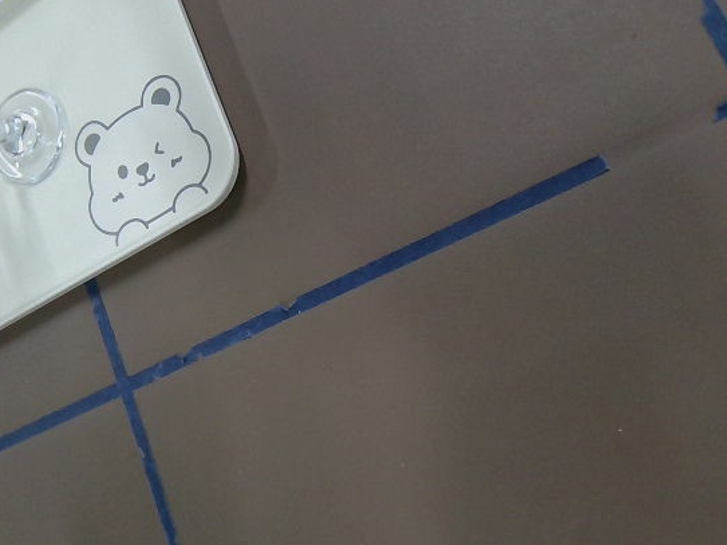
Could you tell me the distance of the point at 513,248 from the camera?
329 millimetres

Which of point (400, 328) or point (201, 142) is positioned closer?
point (400, 328)

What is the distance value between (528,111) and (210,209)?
195mm

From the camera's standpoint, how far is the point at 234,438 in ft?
1.252

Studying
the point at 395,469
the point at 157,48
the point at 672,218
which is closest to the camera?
the point at 672,218

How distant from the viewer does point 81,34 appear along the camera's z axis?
1.414ft

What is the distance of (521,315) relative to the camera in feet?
1.070

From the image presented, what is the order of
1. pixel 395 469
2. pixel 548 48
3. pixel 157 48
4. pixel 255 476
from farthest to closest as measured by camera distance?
pixel 157 48 > pixel 255 476 > pixel 395 469 > pixel 548 48

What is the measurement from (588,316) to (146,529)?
12.00 inches

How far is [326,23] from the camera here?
37.0cm

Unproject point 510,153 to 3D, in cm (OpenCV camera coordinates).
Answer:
(7.8, -6.4, 33.0)

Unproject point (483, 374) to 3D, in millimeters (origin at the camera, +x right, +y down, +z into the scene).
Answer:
(64, 54, 332)

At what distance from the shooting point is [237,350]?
383mm

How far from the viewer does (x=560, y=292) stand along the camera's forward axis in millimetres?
320

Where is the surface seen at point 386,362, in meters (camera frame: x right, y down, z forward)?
(0.013, 0.051, 0.350)

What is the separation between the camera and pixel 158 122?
15.96 inches

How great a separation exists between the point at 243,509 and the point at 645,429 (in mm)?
234

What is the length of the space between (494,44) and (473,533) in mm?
263

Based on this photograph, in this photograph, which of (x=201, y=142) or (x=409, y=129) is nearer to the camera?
(x=409, y=129)

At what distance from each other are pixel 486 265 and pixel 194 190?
0.190m

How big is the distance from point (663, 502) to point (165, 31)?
0.401 metres

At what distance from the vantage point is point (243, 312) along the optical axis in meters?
0.382
